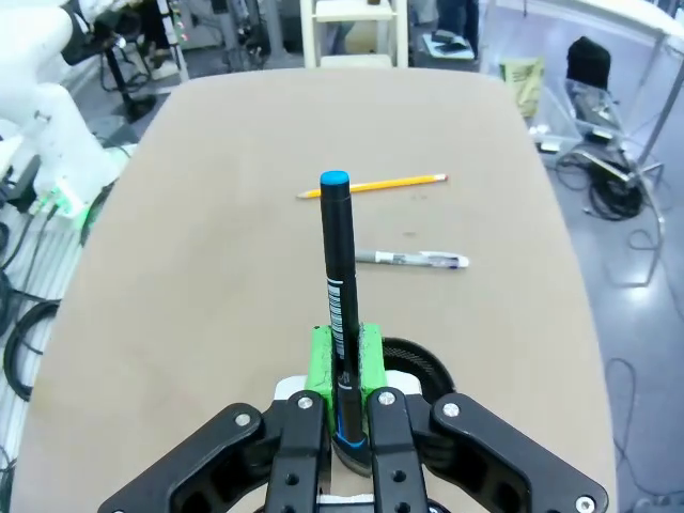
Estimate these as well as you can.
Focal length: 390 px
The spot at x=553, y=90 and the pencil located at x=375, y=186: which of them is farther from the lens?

The spot at x=553, y=90 is further away.

